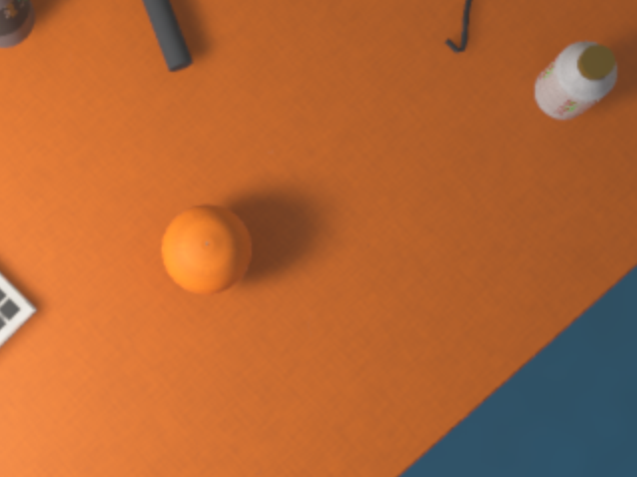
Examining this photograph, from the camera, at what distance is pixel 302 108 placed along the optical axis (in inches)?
50.73

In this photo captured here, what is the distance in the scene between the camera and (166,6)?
49.83 inches

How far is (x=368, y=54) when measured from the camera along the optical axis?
4.268ft

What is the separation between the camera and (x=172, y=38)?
1260 millimetres
